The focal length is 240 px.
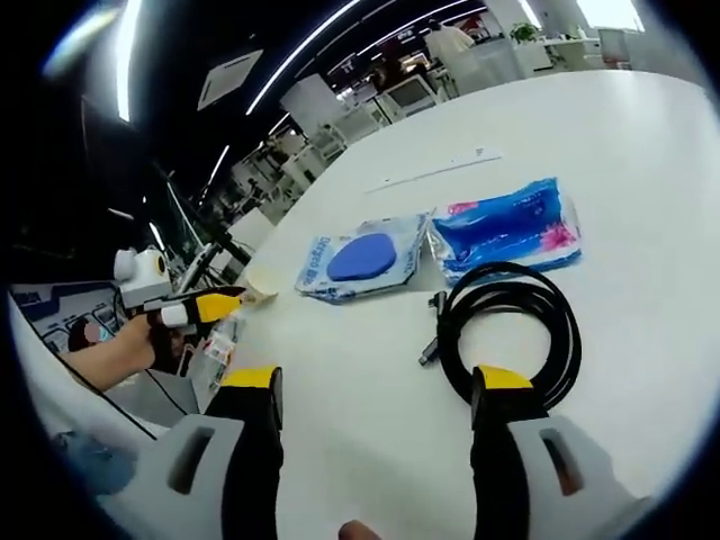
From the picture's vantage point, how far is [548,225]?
0.558ft

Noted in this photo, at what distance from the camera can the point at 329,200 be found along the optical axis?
60.7 cm

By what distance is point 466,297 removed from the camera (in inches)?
6.80

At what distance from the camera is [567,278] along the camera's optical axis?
0.452 feet

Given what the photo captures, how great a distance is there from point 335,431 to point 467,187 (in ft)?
1.058

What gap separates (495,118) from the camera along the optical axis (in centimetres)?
39.0

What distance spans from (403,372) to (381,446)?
6.4cm

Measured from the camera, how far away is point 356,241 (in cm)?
33.9

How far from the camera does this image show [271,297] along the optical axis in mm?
427

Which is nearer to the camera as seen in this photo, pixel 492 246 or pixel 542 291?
pixel 542 291

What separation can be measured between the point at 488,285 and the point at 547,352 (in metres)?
0.070

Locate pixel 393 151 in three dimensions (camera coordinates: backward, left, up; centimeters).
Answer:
(-59.2, -6.0, 30.4)

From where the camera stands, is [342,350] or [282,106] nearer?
[342,350]

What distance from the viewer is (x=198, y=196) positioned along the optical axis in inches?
165.10

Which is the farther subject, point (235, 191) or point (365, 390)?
point (235, 191)

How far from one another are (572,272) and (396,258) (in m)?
0.184

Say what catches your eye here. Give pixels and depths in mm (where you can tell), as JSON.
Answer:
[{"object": "blue tissue pack", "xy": [509, 239], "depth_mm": 191}, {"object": "coiled black cable", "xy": [509, 326]}]

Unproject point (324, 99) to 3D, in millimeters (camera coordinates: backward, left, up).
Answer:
(-4480, 1077, 3803)
